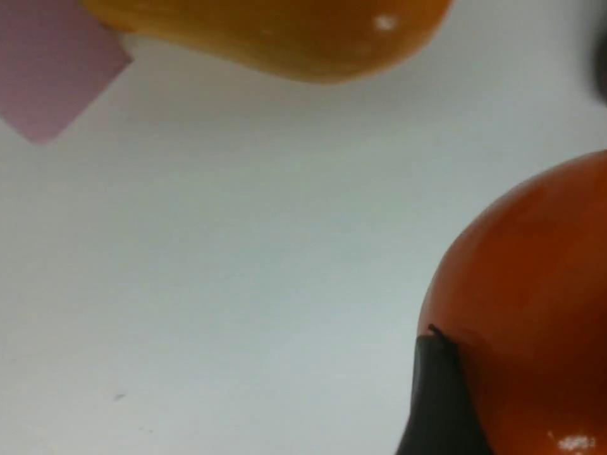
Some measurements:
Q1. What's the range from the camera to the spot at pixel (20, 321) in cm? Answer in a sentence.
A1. The distance between the lens and the spot at pixel (20, 321) is 20.3 centimeters.

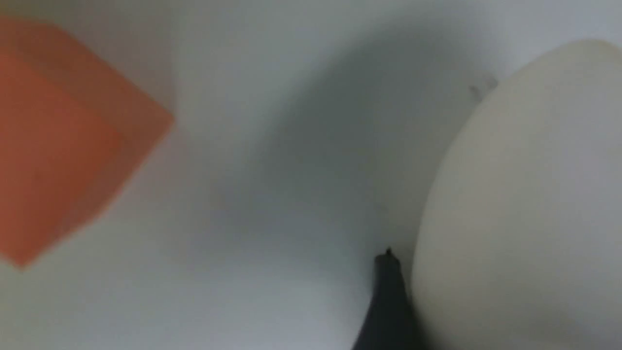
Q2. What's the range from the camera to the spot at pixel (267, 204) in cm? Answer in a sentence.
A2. The distance between the lens and the spot at pixel (267, 204) is 12.1 centimeters.

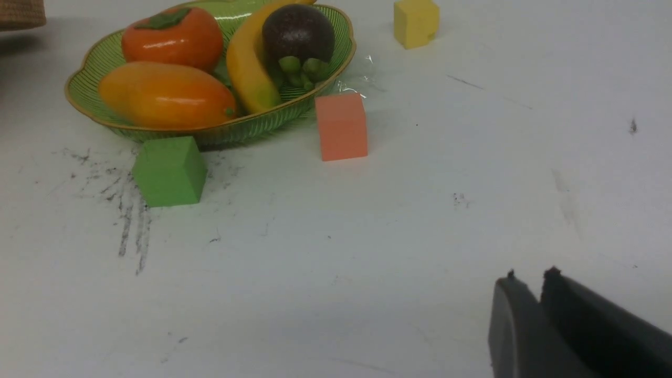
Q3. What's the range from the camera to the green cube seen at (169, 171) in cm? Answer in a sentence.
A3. The distance between the lens and the green cube seen at (169, 171) is 31.4 centimeters.

